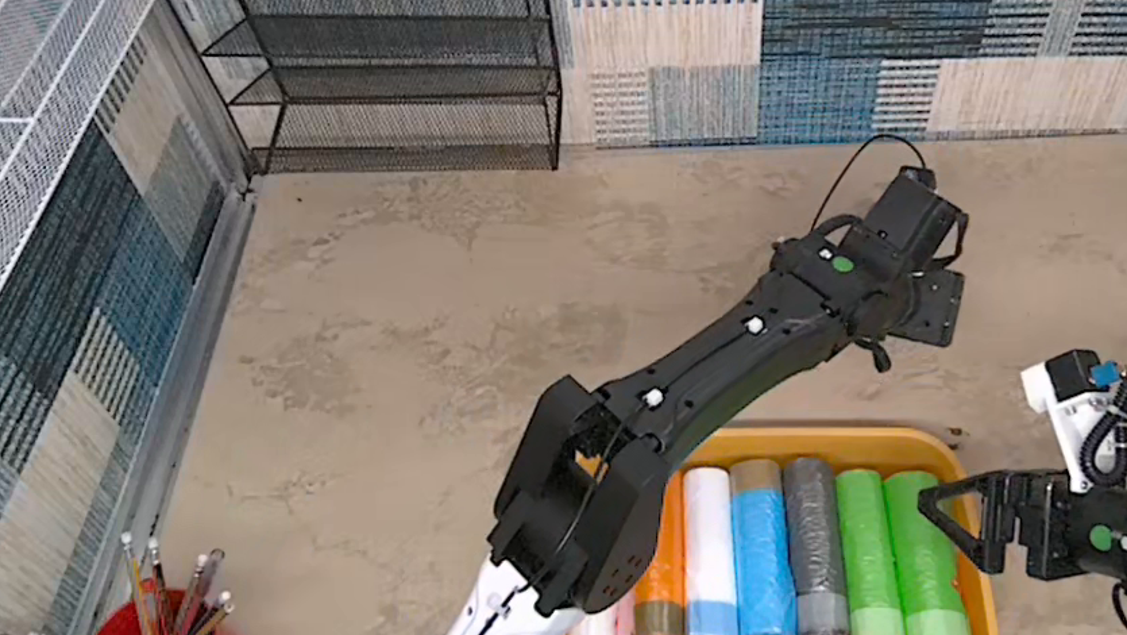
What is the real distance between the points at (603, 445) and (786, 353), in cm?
15.6
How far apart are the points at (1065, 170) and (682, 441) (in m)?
0.780
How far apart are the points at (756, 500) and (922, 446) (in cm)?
15.6
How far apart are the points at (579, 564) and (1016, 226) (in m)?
0.730
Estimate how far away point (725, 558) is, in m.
0.833
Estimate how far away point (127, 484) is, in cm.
102.3
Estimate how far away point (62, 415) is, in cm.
92.0
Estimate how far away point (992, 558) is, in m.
0.659
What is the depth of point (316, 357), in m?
1.057
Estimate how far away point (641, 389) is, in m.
0.640
